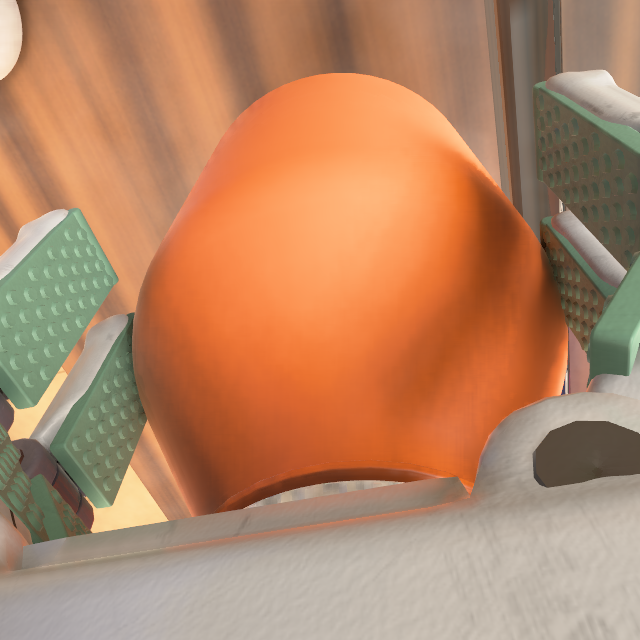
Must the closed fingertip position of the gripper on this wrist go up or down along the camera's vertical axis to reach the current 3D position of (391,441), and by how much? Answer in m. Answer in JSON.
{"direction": "down", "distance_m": 0.032}

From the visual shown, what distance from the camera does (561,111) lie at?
9.9cm

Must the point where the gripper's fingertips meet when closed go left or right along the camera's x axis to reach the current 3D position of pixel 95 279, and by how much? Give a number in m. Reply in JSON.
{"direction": "left", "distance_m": 0.052}

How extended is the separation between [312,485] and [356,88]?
0.438 ft

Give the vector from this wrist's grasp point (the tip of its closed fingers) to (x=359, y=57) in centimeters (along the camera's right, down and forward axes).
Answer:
(1.8, -10.6, 12.4)

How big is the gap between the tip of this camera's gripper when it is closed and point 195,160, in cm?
17.8

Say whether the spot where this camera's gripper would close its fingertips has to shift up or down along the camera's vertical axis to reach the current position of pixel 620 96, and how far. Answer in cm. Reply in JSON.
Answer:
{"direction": "up", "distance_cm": 2.4}

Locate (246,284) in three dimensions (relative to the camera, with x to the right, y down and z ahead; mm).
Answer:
(-14, -7, 102)

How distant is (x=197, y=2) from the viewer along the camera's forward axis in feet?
0.791

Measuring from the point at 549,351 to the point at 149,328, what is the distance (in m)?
0.084

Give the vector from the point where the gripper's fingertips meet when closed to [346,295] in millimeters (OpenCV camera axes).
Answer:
(4, 9, -32)

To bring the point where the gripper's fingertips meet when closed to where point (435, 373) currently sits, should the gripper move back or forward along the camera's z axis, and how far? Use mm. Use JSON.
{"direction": "back", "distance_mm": 37}

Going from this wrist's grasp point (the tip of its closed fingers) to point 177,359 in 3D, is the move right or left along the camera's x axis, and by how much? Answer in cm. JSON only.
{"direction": "left", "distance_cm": 2.8}

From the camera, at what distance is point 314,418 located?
3.43 inches

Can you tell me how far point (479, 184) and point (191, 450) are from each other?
0.080 meters

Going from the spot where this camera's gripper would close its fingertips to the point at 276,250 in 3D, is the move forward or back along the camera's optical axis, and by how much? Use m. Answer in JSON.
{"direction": "back", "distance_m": 0.025}

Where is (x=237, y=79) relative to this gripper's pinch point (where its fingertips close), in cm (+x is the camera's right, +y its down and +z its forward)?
(-3.9, -9.8, 13.0)

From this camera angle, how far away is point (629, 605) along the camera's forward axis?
29 mm

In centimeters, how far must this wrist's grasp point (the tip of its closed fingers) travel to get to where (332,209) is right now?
2.5

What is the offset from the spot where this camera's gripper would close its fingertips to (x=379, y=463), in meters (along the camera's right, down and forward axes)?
(0.008, 0.034, -0.051)
